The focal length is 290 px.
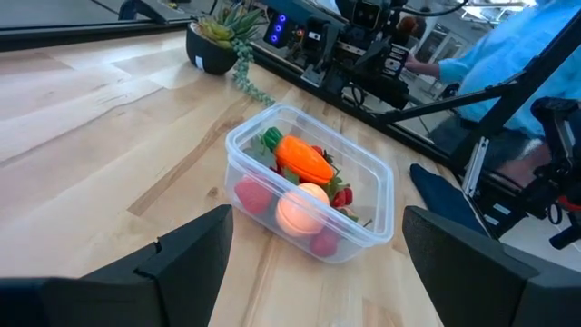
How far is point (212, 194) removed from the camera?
11.68 inches

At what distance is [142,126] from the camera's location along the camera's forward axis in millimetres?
324

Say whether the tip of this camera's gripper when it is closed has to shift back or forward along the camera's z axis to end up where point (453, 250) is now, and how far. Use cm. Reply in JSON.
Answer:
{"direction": "back", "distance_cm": 3.1}

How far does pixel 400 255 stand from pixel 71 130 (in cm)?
38.1

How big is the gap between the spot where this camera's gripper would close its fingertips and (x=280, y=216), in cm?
17.1

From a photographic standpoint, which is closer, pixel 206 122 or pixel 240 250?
pixel 240 250

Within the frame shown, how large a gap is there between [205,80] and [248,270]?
35.1 cm

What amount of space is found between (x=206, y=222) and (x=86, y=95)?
0.323m

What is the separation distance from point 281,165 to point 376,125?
47.9 cm

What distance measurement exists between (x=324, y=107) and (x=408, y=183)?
25.5cm

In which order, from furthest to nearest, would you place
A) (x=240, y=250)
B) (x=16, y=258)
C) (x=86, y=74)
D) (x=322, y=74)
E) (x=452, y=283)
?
(x=322, y=74) > (x=86, y=74) > (x=240, y=250) > (x=16, y=258) > (x=452, y=283)

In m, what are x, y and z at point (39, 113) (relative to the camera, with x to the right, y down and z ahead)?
(-0.236, -0.049, 0.271)

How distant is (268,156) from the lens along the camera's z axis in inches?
12.23

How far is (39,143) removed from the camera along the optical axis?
24.7 centimetres

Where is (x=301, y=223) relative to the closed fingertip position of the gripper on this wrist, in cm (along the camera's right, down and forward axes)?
(-0.2, 3.4, 16.1)

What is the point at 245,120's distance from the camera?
17.49 inches

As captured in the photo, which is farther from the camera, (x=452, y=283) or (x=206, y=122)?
(x=206, y=122)

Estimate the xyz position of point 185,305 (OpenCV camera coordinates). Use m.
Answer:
(-0.026, 0.034, 0.070)

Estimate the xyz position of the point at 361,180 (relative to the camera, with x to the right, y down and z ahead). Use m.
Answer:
(0.094, 0.019, 0.401)

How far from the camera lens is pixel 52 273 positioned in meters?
0.180

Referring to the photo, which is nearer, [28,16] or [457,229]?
[457,229]

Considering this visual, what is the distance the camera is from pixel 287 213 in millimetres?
271

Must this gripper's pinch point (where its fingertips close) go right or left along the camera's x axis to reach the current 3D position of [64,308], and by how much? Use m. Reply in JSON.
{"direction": "left", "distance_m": 0.040}

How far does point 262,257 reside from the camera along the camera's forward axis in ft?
0.868

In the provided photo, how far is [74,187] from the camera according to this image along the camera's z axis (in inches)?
9.06

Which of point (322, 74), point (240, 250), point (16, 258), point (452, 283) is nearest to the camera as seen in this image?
point (452, 283)

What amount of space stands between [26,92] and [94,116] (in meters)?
0.061
